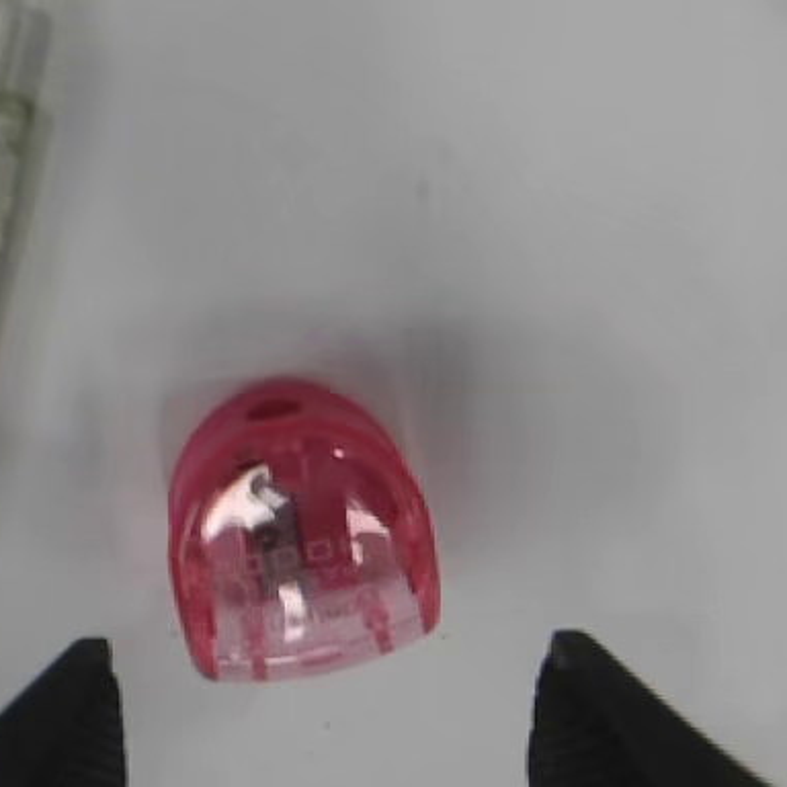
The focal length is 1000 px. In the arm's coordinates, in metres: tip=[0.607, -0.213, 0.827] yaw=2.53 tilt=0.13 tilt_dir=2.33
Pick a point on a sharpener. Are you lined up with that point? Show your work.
Sharpener: pixel (306, 533)
Spot straight below the gripper: (303, 577)
Offset right in the picture ~ 0.000 m
Offset up in the picture ~ 0.007 m
Picture right, in the arm's axes = (cos(yaw), sin(yaw)) = (cos(2.53), sin(2.53)) = (-0.819, 0.574)
Picture up, in the arm's axes = (-sin(yaw), cos(yaw)) = (-0.574, -0.819)
Move = offset right * picture right + offset up * picture up = 0.000 * (-0.819, 0.574) + 0.007 * (-0.574, -0.819) = (-0.004, -0.006) m
Target = tip + move = (0.607, -0.213) + (-0.004, -0.006) = (0.603, -0.219) m
Length of the move = sqrt((-0.004)**2 + (-0.006)**2) = 0.007 m
Lined up (within 0.02 m)? 0.007 < 0.02, so yes
